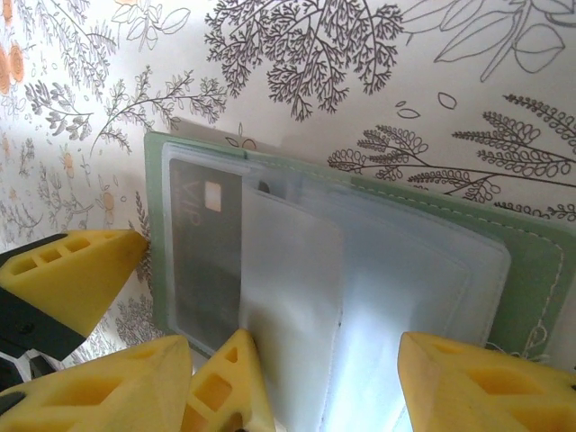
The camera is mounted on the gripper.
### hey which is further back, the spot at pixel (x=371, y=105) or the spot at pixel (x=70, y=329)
the spot at pixel (x=70, y=329)

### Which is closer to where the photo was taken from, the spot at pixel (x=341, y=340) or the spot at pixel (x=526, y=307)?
the spot at pixel (x=526, y=307)

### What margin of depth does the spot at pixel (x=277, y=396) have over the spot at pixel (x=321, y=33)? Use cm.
2.6 cm

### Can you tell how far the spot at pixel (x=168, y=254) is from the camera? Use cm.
16.6 cm

